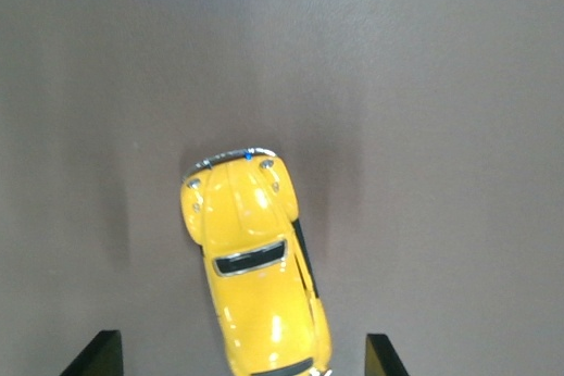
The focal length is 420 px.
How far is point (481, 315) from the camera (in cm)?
19.5
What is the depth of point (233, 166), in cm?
16.0
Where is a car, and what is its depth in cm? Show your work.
Position in the image: (240, 210)
Edges: (210, 289), (308, 259)
Apparent size = √((308 - 210)² + (289 - 259)²) = 102 px
Actual size ≈ 4.0 cm
Distance = focal length · actual size / apparent size = 420 · 4.0 / 102 = 16.5 cm
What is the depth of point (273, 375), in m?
0.16
